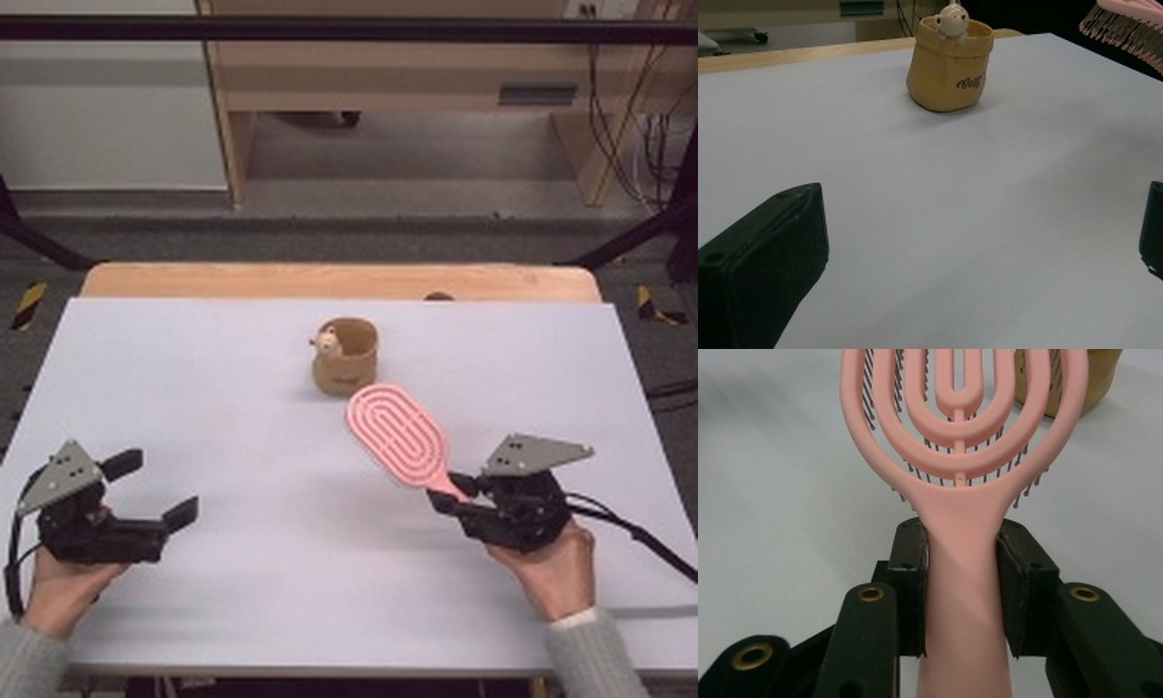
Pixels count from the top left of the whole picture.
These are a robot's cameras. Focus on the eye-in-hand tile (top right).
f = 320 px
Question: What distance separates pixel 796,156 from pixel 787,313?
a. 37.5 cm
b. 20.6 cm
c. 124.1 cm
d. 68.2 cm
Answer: b

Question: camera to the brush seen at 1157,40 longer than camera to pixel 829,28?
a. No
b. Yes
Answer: a

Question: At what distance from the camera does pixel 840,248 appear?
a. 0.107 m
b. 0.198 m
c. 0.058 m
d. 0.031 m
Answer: b

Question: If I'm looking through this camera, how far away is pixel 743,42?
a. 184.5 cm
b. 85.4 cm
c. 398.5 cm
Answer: a

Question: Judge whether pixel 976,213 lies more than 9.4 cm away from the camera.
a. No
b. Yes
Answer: b

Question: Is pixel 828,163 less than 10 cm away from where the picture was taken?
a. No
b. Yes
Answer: a

